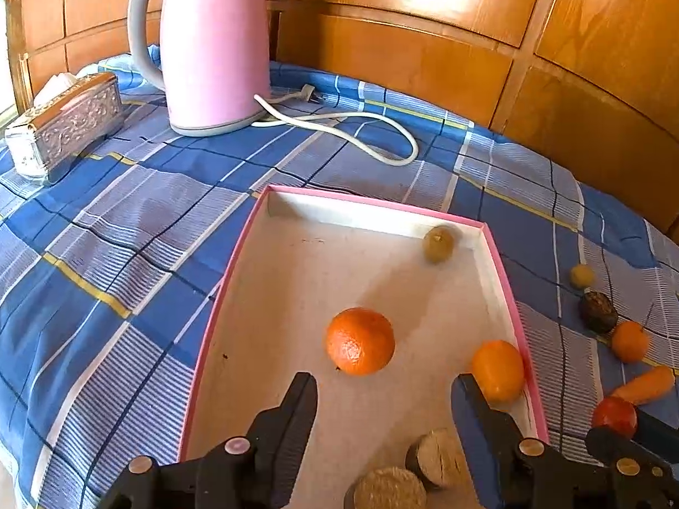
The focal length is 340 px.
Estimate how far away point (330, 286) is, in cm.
23.6
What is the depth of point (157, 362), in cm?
17.6
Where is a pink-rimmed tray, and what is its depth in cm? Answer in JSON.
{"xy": [502, 288], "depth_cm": 23.9}
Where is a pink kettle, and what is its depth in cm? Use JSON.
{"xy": [214, 38], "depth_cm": 26.5}
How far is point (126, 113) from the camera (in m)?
0.380
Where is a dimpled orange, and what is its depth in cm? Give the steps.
Position in the image: (359, 341)
Opposite edges: (325, 341), (395, 341)
Apparent size = 395 - 325 = 70 px
Real size ≈ 3.9 cm
Depth = focal length * real size / apparent size = 340 * 3.9 / 70 = 18.9 cm
